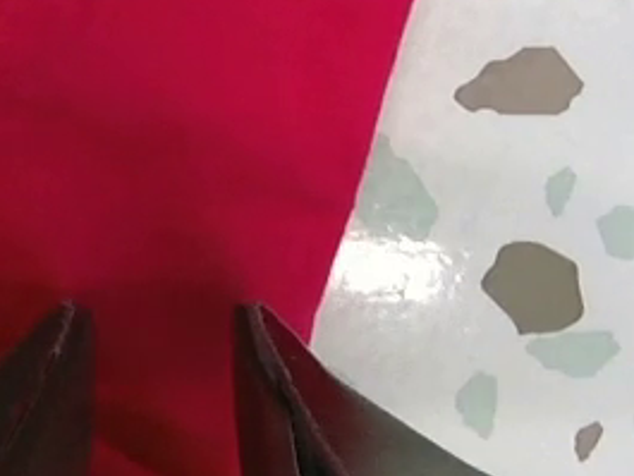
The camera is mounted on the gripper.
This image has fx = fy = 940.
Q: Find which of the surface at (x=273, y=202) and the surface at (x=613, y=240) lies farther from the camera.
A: The surface at (x=613, y=240).
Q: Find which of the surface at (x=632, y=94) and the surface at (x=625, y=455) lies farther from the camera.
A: The surface at (x=625, y=455).
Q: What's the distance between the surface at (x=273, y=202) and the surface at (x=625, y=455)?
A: ~9.3cm.
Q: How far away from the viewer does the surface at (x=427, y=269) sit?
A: ~17.3cm.
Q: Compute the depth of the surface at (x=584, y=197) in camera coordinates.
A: ~17.4cm.
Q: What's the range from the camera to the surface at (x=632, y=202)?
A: ~17.6cm.
